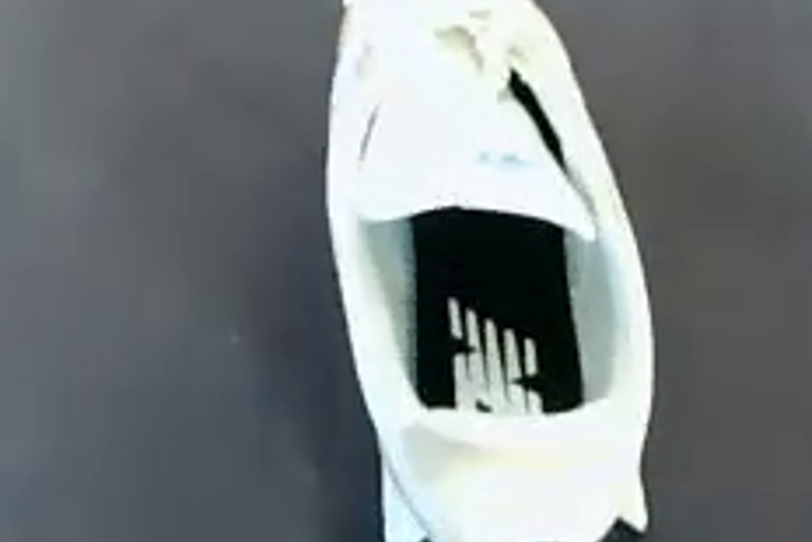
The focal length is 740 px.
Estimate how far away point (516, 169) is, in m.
0.205
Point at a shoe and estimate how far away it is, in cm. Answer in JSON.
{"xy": [488, 260], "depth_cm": 25.6}
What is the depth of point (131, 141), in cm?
33.1
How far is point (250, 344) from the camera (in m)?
0.291
